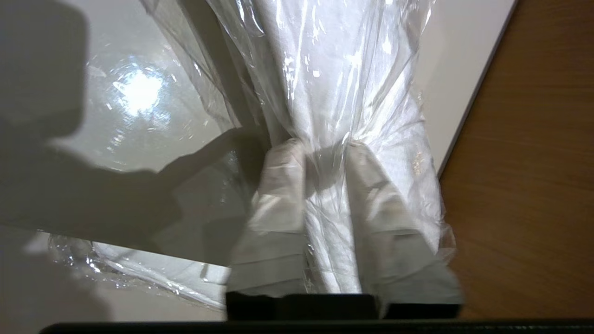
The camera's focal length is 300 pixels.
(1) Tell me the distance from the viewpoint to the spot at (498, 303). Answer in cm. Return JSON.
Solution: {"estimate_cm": 19}
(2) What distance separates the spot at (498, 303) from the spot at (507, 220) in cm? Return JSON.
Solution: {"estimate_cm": 6}
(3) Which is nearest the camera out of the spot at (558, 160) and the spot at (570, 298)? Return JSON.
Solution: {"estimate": "spot at (570, 298)"}
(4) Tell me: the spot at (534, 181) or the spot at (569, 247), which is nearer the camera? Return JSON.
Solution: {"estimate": "spot at (569, 247)"}
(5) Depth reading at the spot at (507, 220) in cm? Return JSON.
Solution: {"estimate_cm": 21}
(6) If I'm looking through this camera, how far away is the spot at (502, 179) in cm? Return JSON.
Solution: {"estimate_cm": 22}
